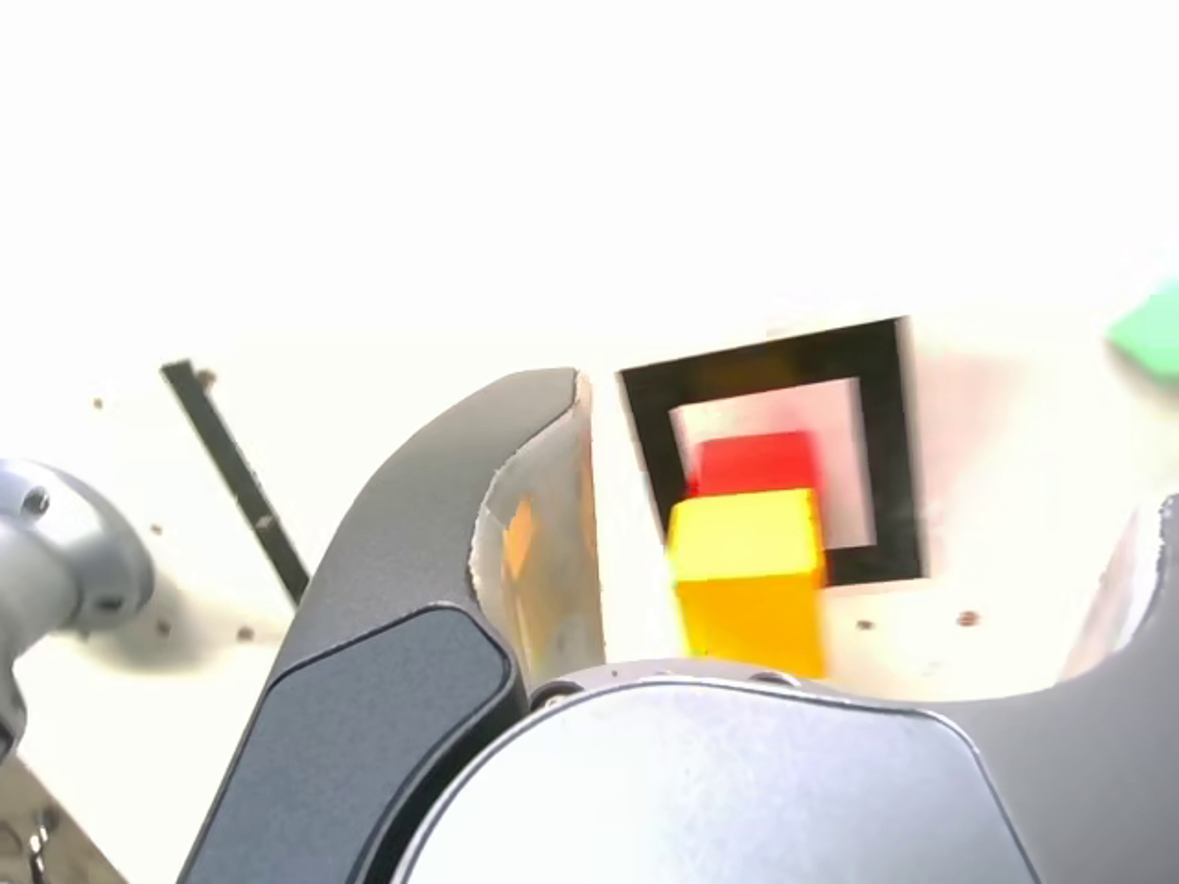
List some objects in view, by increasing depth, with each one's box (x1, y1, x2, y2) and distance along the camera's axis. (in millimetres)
1. yellow cube: [669, 490, 825, 678], 196 mm
2. green block: [1107, 282, 1179, 381], 218 mm
3. red cube: [687, 431, 820, 497], 245 mm

